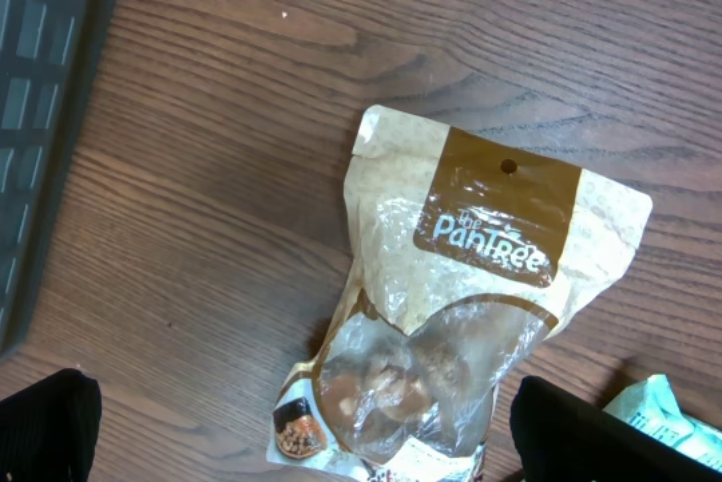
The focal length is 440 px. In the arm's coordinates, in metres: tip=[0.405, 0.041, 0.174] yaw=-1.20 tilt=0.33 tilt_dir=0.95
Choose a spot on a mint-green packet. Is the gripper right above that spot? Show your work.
Mint-green packet: pixel (645, 407)
Where the gripper would land: (351, 254)
Gap right in the picture ≈ 0.157 m
Gap up in the picture ≈ -0.072 m
Picture right, in the arm's axes = (cos(yaw), sin(yaw)) = (cos(-1.20), sin(-1.20)) = (0.362, -0.932)
Picture up, in the arm's axes = (-sin(yaw), cos(yaw)) = (0.932, 0.362)
Move = gap right × picture right + gap up × picture up = 0.157 × (0.362, -0.932) + (-0.072) × (0.932, 0.362) = (-0.010, -0.172) m
Goal = tip + move = (0.405, 0.041) + (-0.010, -0.172) = (0.395, -0.131) m
Length of the move = √((-0.010)² + (-0.172)²) = 0.172 m
Lined up (within 0.02 m)? 0.172 ≥ 0.02, so no
